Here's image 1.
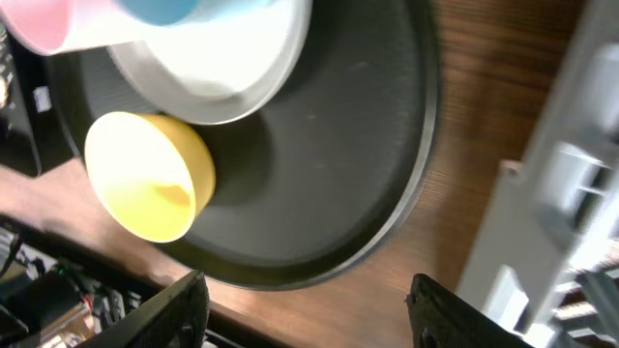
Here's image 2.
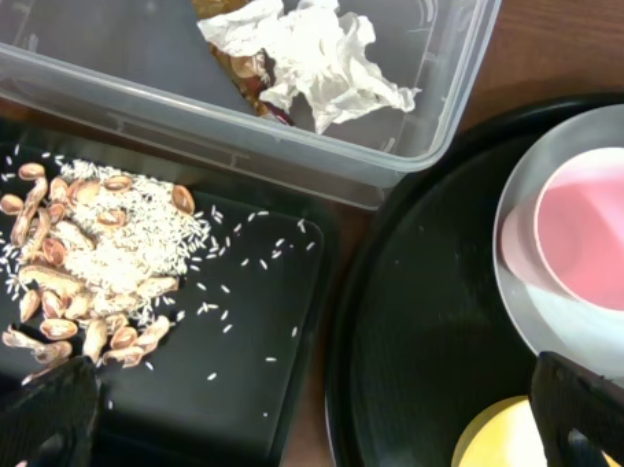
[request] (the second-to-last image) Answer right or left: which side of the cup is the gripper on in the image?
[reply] right
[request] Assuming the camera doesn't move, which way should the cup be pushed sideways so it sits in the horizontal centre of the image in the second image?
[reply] left
